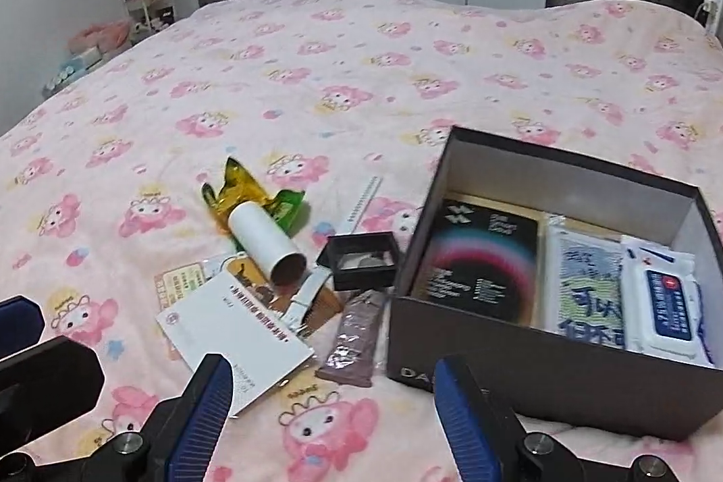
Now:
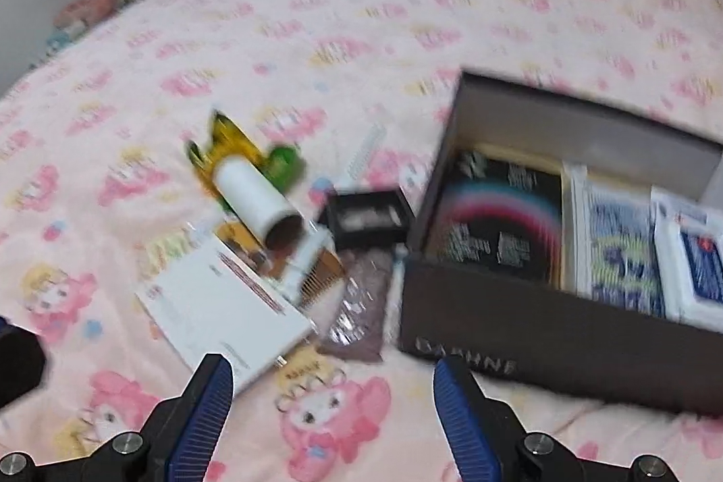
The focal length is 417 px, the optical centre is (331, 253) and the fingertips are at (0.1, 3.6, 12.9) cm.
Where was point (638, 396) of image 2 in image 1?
[602, 421]
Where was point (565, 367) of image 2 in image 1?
[534, 394]
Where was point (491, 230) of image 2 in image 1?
[471, 271]
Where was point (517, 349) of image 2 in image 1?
[491, 377]
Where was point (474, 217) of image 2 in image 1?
[457, 260]
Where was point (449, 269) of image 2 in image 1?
[431, 304]
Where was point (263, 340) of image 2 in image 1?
[268, 363]
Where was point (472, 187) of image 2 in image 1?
[456, 233]
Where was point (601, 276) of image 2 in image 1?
[568, 313]
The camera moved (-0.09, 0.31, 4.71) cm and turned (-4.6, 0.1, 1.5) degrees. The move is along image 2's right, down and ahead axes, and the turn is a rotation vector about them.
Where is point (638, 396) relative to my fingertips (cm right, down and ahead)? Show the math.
Same point in image 1: (602, 421)
Lens distortion: too large to triangulate
Estimated depth ≈ 22.1 cm
Right of the camera ≈ 21.6 cm
Down from the camera ≈ 10.0 cm
From the fingertips = (right, down, depth) - fingertips = (21.6, 10.0, 22.1) - (0.1, 3.6, 12.9) = (21.5, 6.4, 9.2) cm
Between the fingers? no
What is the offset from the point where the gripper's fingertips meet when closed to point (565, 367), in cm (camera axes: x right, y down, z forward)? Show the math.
Same point in image 1: (534, 394)
Lens distortion: too large to triangulate
Estimated depth ≈ 23.0 cm
Right of the camera ≈ 15.0 cm
Down from the camera ≈ 7.3 cm
From the fingertips = (right, down, depth) - fingertips = (15.0, 7.3, 23.0) - (0.1, 3.6, 12.9) = (14.9, 3.7, 10.1) cm
Between the fingers? no
